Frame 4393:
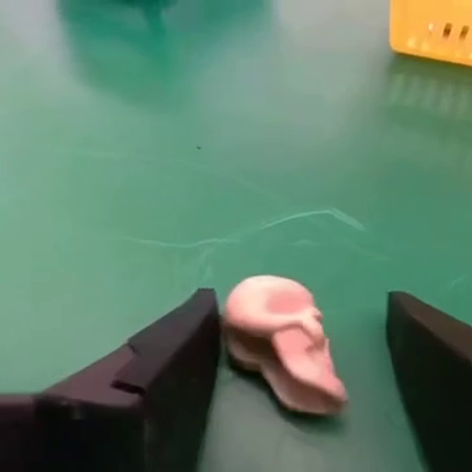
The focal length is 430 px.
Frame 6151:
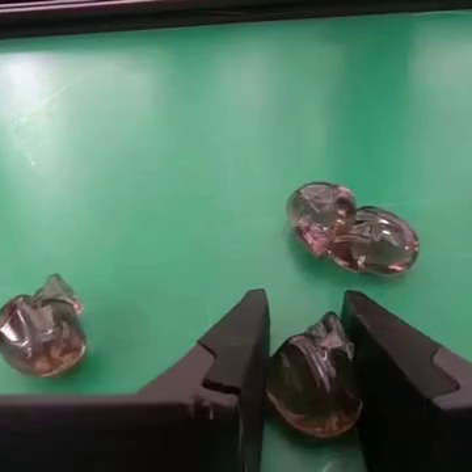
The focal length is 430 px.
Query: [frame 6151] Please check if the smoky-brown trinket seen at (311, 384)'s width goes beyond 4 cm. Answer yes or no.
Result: No.
